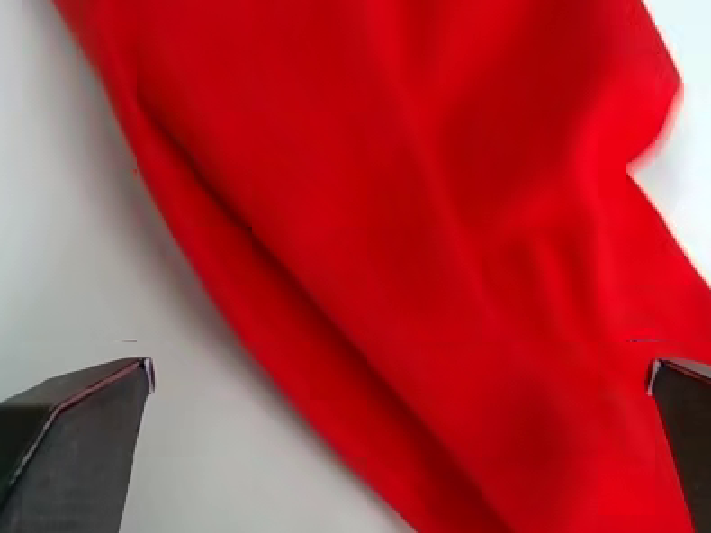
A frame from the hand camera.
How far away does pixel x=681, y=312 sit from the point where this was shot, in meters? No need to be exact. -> 0.16 meters
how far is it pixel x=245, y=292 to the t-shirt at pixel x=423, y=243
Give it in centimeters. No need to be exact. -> 4 centimeters
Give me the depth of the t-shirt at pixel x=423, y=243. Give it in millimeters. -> 140 millimeters
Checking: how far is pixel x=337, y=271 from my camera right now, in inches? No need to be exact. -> 5 inches
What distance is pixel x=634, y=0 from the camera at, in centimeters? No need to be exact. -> 19 centimeters
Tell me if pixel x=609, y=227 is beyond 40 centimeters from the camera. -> no
